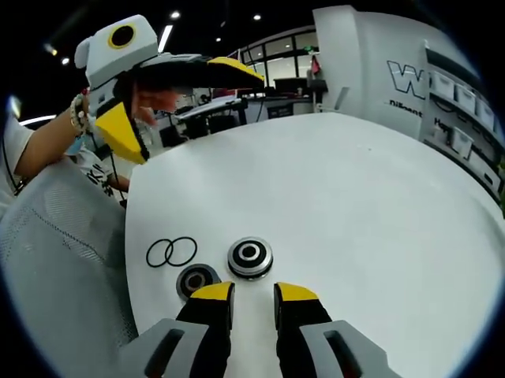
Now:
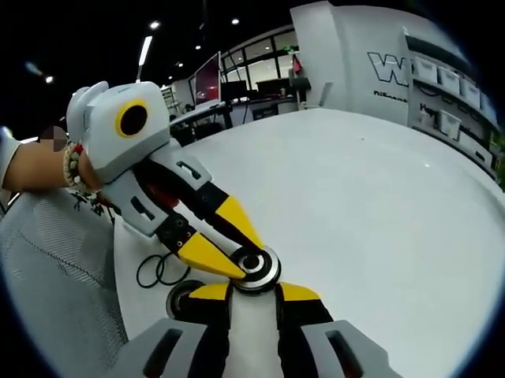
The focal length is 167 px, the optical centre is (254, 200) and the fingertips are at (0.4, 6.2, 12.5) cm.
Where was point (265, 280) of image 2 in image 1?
[260, 267]
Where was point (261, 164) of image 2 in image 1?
[269, 164]
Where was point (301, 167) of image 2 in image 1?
[306, 171]
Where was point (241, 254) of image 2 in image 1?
[240, 244]
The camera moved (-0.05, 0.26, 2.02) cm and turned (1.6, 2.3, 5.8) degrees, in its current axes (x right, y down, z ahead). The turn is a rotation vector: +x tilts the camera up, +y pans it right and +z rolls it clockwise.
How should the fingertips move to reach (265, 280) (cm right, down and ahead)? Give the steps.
In image 1: (260, 267)
Lens distortion: small
Corrected for the turn = (260, 267) rotated by (-1.6, -2.3, -5.8) degrees = (260, 272)
Parallax in y = 272 - 280 = -8 px, too small to triangulate
Depth ≈ 11.3 cm
Right of the camera ≈ 0.8 cm
Down from the camera ≈ 6.0 cm
From the fingertips = (right, down, depth) - fingertips = (0.8, 6.0, 11.3) - (0.4, 6.2, 12.5) = (0.4, -0.2, -1.2) cm
Between the fingers? yes
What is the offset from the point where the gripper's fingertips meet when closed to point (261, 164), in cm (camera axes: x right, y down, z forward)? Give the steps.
In image 1: (269, 164)
Lens distortion: small
Corrected for the turn = (269, 164) rotated by (-1.6, -2.3, -5.8) degrees = (259, 168)
Parallax in y = 168 - 164 = 4 px, too small to triangulate
Depth ≈ 30.6 cm
Right of the camera = (x - centre x) · depth / focal length = (261 - 254) · 30.6 / 167 = 1.3 cm
Down from the camera = (y - centre y) · depth / focal length = (164 - 200) · 30.6 / 167 = -6.6 cm
From the fingertips = (right, down, depth) - fingertips = (1.3, -6.6, 30.6) - (0.4, 6.2, 12.5) = (0.9, -12.8, 18.1) cm
Between the fingers? no
